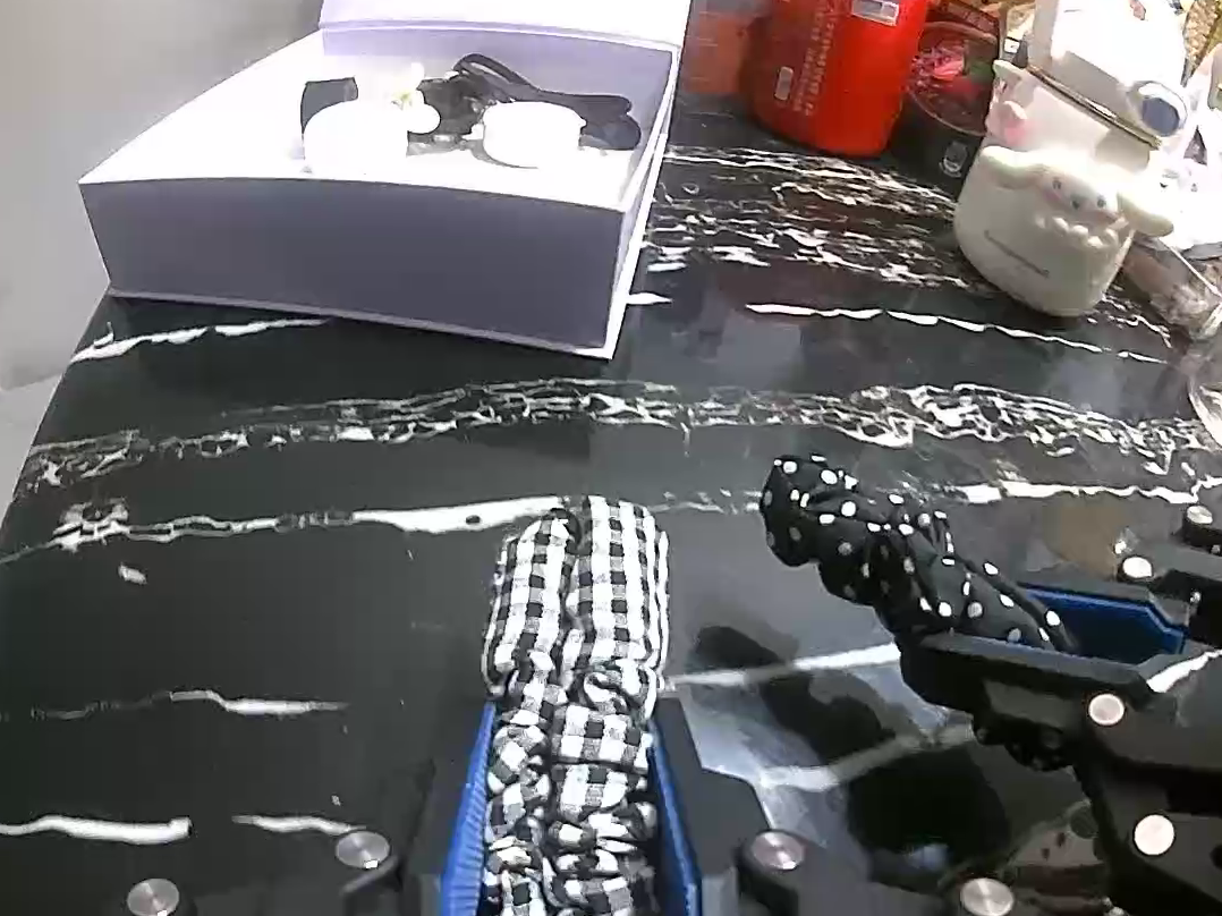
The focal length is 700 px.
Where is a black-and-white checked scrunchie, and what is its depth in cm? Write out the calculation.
Pixel: (577, 643)
Edges: (485, 759), (650, 759)
Size in pixels = 650 - 485 = 165 px
Actual size ≈ 2.6 cm
Depth = focal length × actual size / size in pixels = 700 × 2.6 / 165 = 11.0 cm
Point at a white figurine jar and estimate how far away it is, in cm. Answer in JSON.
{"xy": [1059, 188], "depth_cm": 22.9}
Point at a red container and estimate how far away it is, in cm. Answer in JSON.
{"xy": [841, 53], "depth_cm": 33.0}
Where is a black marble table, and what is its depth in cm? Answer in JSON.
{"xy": [322, 508], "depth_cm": 19.4}
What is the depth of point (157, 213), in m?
0.215
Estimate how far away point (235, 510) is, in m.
0.191
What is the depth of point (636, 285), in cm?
27.0
